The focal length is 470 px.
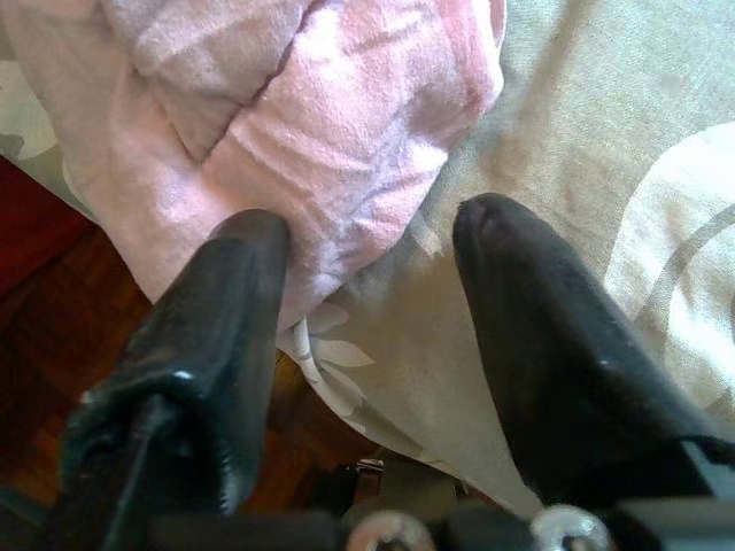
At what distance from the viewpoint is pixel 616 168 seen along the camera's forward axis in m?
0.100

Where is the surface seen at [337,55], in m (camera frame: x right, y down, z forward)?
(-0.005, -0.041, 0.086)

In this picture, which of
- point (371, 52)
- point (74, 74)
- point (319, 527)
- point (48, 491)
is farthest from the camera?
point (48, 491)

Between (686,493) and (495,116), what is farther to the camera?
(495,116)

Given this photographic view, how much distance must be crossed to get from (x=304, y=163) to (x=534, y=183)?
0.051 m

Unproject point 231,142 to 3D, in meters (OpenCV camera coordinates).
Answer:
(-0.028, -0.028, 0.100)

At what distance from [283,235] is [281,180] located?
0.038 ft

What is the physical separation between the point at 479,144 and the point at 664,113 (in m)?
0.040

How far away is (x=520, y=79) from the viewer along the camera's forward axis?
4.10 inches

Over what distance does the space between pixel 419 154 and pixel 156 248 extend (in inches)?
2.66

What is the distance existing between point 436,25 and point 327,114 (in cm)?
2.8

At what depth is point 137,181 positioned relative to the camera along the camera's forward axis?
0.111 m

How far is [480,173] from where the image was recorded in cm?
10.5

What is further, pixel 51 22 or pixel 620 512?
pixel 51 22

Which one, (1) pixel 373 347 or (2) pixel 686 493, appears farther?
(1) pixel 373 347

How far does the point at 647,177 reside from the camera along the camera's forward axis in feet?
0.325

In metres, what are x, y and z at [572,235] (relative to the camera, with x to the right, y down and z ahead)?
(0.046, -0.008, 0.101)

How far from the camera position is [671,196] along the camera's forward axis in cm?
9.8

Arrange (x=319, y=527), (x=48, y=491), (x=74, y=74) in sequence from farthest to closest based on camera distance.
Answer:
1. (x=48, y=491)
2. (x=74, y=74)
3. (x=319, y=527)

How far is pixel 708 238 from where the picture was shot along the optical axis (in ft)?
0.316

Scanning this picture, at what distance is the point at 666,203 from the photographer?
98 millimetres

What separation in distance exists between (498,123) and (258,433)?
0.083 meters

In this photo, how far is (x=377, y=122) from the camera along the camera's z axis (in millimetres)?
90
